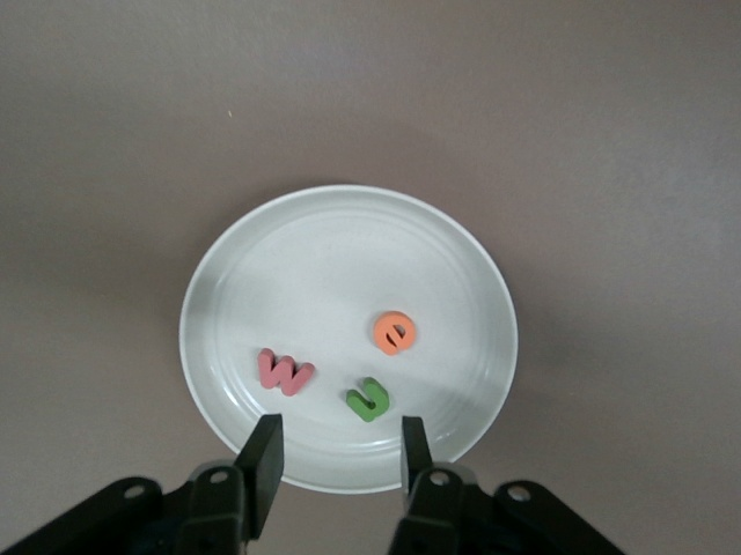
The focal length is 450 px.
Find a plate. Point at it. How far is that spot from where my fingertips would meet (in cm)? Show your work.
Where the fingertips would meet: at (343, 442), depth ≈ 16.4 cm
Plate: at (296, 282), depth ≈ 27.3 cm
Ahead = object depth - fingertip depth = 27.3 - 16.4 = 10.9 cm
Right of the fingertips ≈ -3.6 cm
Down from the fingertips ≈ -5.8 cm
Total distance = √(ahead² + right² + down²) = √(10.9² + (-3.6)² + (-5.8)²) = 12.9 cm
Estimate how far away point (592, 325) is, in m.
0.29
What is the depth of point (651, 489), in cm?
32.0
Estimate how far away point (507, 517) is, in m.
0.10
